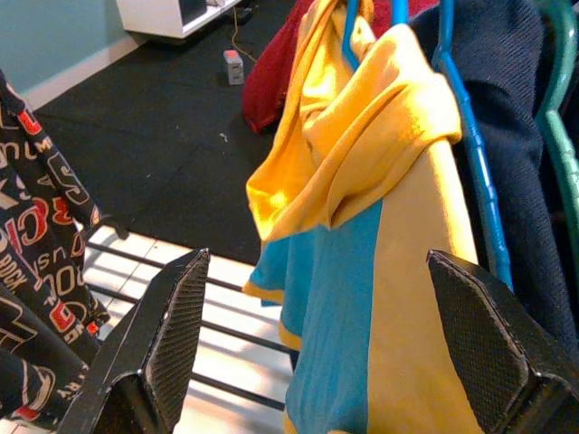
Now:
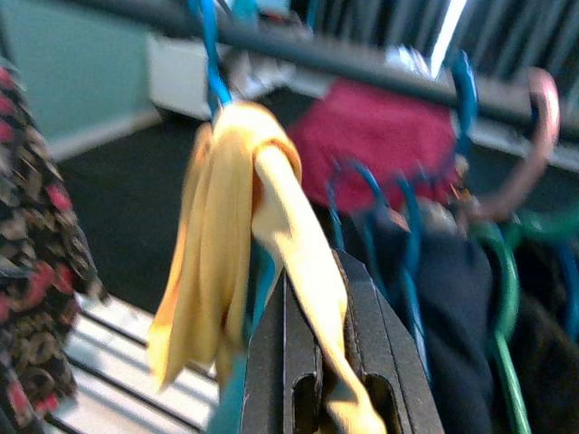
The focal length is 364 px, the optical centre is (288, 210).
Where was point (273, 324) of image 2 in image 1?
on the gripper
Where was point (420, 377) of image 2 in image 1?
on the gripper
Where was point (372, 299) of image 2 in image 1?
on the gripper
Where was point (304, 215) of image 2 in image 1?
moved
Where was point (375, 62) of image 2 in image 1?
out of view
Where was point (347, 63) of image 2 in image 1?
out of view
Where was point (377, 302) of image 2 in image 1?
on the gripper
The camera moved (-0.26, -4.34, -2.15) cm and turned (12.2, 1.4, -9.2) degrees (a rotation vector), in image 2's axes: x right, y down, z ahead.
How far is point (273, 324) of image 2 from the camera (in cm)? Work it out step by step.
Match in image 1: it moves with the camera, so can't triangulate
Estimated depth: about 7.3 cm
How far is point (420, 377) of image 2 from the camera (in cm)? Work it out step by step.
Match in image 1: it moves with the camera, so can't triangulate
Estimated depth: about 6.5 cm
